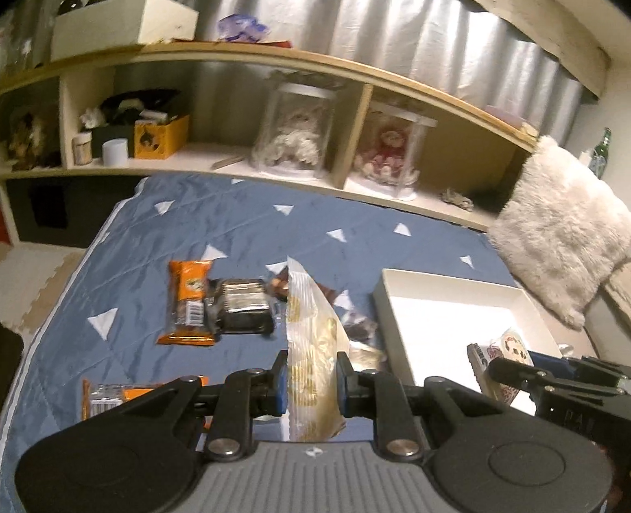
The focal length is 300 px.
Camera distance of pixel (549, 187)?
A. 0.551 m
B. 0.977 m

A

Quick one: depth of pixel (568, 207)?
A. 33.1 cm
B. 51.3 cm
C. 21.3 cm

B

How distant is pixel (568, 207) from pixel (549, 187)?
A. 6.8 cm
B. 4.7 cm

A

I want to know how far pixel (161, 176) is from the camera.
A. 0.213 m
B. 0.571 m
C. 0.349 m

B

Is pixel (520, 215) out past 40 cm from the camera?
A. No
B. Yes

B

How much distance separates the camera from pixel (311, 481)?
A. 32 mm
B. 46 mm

B

